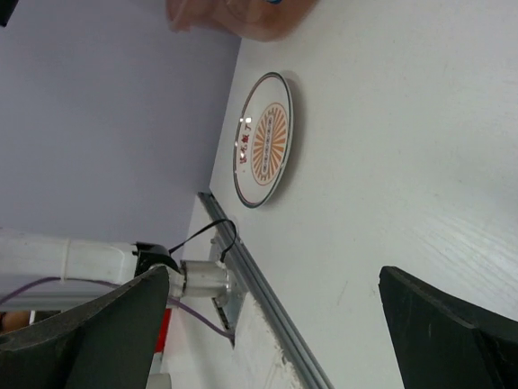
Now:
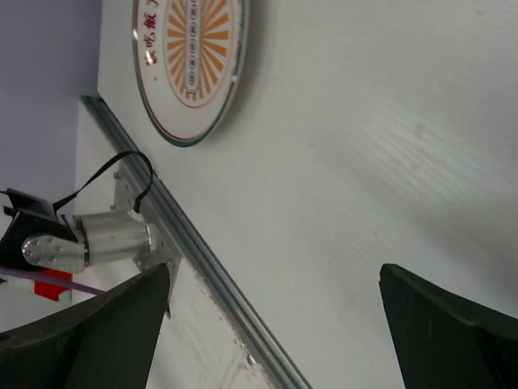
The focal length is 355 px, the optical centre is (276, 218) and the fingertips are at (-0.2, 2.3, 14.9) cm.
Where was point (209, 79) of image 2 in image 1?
[273, 167]
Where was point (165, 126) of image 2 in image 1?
[245, 197]
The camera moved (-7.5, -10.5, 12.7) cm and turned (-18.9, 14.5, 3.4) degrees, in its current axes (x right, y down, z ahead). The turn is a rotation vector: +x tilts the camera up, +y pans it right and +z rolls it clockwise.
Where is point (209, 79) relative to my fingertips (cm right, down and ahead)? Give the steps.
In image 1: (273, 167)
Lens distortion: small
Without the rotation = (273, 167) rotated by (18.9, -14.5, -3.4) degrees = (167, 34)
Parallax in y = 34 - 79 = -45 px
Pixels from centre = 34 - 218 = -184 px
Depth = (focal length · move down - pixels from centre · move ahead) / parallax = (355 · (-10.5) - (-184) · 12.7) / (-45) = (-3727.5 - (-2336.8)) / (-45) = -1390.7 / (-45) = 30.9 cm
Right of the camera = (x - centre x) · depth / focal length = (209 - 276) · 30.9 / 355 = -5.8 cm
Down from the camera = (y - centre y) · depth / focal length = (79 - 218) · 30.9 / 355 = -12.1 cm
Offset = (right, down, depth) - fingertips = (-5.8, -12.1, 30.9) - (-0.2, 2.3, 14.9) = (-5.6, -14.4, 16.0) cm
Would closing now pinch that exact spot? no
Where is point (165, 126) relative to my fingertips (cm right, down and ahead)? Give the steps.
In image 1: (245, 197)
Lens distortion: small
Without the rotation = (245, 197) rotated by (18.9, -14.5, -3.4) degrees = (138, 72)
Parallax in y = 72 - 126 = -54 px
Pixels from centre = 72 - 218 = -146 px
Depth = (focal length · move down - pixels from centre · move ahead) / parallax = (355 · (-10.5) - (-146) · 12.7) / (-54) = (-3727.5 - (-1854.2)) / (-54) = -1873.3 / (-54) = 34.7 cm
Right of the camera = (x - centre x) · depth / focal length = (165 - 276) · 34.7 / 355 = -10.8 cm
Down from the camera = (y - centre y) · depth / focal length = (126 - 218) · 34.7 / 355 = -9.0 cm
Offset = (right, down, depth) - fingertips = (-10.8, -9.0, 34.7) - (-0.2, 2.3, 14.9) = (-10.6, -11.3, 19.8) cm
Would closing now pinch that exact spot? no
